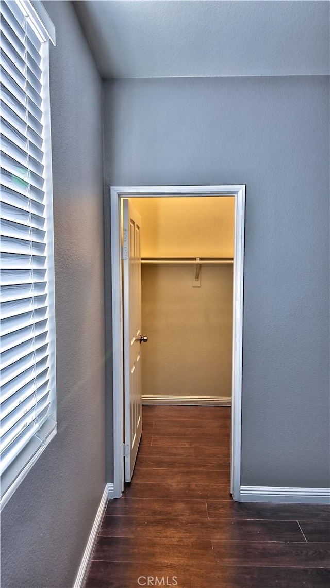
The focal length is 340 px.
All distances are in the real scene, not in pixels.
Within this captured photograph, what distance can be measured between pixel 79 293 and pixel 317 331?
59.5 inches

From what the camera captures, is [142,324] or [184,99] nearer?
[184,99]

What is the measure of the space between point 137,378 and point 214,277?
1.46m

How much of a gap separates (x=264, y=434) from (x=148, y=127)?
2087 millimetres

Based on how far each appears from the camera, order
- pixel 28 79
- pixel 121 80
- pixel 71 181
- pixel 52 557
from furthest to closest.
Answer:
pixel 121 80 → pixel 71 181 → pixel 52 557 → pixel 28 79

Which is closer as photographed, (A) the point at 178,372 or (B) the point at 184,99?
(B) the point at 184,99

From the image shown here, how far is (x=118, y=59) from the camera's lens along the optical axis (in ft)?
6.27

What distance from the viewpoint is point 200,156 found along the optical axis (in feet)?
6.97

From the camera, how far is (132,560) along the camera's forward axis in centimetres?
174

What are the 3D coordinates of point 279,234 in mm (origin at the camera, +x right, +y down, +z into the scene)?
(721, -375, 2148)

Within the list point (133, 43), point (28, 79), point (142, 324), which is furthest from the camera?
point (142, 324)

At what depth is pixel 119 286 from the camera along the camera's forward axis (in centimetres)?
221

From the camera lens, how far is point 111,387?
2.23 m

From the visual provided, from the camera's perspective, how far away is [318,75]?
2.06m

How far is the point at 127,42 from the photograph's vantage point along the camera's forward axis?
5.80ft

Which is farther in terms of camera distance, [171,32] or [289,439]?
[289,439]

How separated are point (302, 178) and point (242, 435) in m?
1.68

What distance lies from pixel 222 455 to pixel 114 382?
1.19m

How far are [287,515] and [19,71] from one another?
2.58 metres

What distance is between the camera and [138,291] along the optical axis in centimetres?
291

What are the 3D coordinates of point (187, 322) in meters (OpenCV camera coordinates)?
(0.25, 0.31, 3.74)

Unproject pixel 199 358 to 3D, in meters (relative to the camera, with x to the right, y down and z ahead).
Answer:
(0.38, 0.71, 3.76)

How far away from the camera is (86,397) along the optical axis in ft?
5.71
